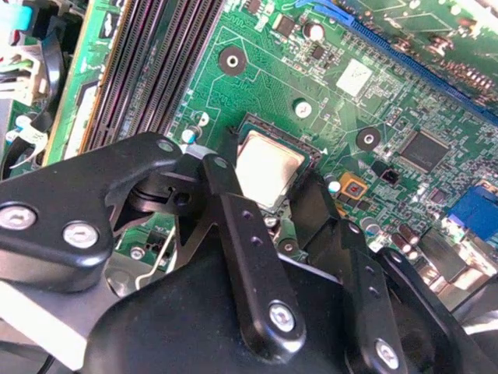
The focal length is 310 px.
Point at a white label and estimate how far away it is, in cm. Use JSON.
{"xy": [356, 74], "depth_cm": 13.8}
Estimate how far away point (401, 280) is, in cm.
10.8
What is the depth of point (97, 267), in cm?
6.2
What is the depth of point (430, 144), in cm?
15.4
